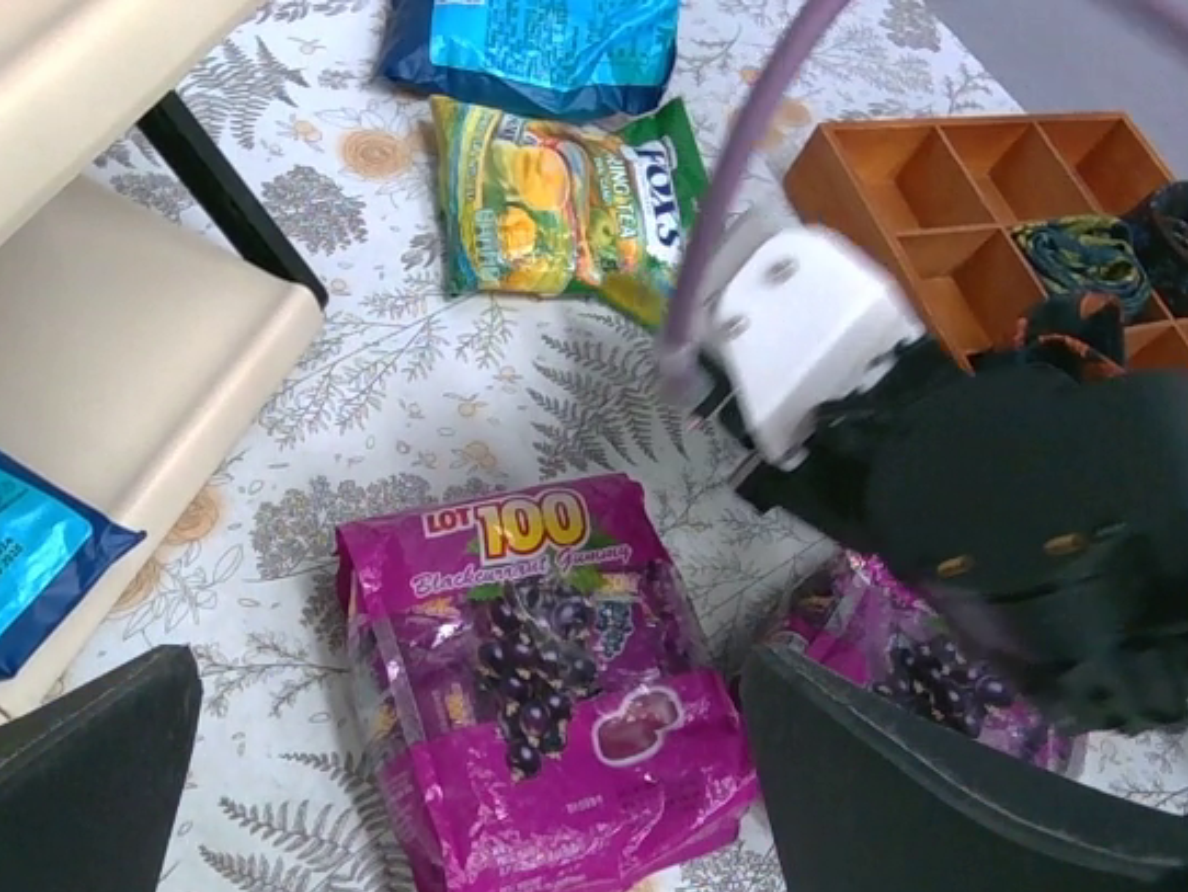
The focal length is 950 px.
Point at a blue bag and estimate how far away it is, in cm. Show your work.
Position in the image: (564, 60)
Opposite edges: (382, 61), (674, 61)
Size in the image = 674 − 382 = 292 px
Actual size ≈ 17.4 cm
Depth = focal length × actual size / size in the image = 950 × 17.4 / 292 = 56.6 cm
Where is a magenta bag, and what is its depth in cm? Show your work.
Position in the image: (551, 724)
Opposite edges: (371, 753), (700, 637)
Size in the image = √((700 − 371)² + (753 − 637)²) = 349 px
Actual size ≈ 13.7 cm
Depth = focal length × actual size / size in the image = 950 × 13.7 / 349 = 37.3 cm
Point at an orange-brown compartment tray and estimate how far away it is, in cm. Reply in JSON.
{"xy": [919, 187], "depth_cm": 61.1}
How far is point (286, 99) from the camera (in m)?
0.543
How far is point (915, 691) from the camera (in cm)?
40.8
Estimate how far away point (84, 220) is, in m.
0.441
